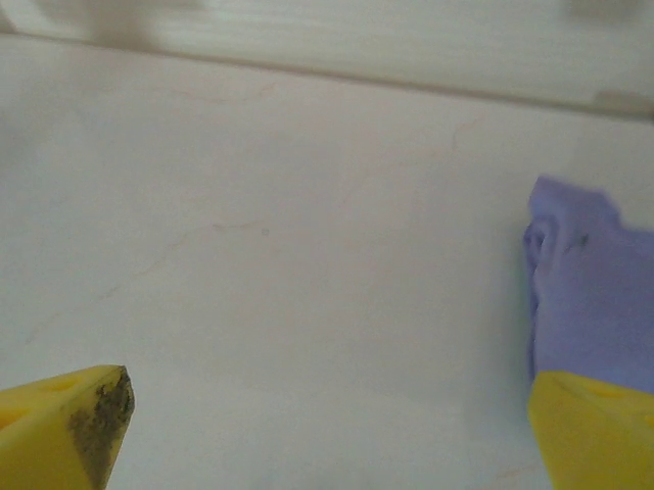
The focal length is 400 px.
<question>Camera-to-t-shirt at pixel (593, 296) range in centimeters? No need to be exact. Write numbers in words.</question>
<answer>twenty-four centimetres</answer>
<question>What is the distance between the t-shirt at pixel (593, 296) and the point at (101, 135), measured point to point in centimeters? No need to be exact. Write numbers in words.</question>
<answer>forty-five centimetres</answer>
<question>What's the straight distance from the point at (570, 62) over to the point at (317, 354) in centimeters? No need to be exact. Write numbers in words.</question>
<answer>forty-two centimetres</answer>
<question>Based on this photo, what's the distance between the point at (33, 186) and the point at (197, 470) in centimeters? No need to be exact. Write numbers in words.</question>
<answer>thirty centimetres</answer>
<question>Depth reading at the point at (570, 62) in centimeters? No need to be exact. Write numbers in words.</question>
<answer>forty-three centimetres</answer>
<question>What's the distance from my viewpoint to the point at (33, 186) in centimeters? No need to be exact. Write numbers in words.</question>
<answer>thirty-seven centimetres</answer>
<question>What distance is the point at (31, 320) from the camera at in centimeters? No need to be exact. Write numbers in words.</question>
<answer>thirty centimetres</answer>
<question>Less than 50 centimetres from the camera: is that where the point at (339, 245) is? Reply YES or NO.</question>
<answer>YES</answer>
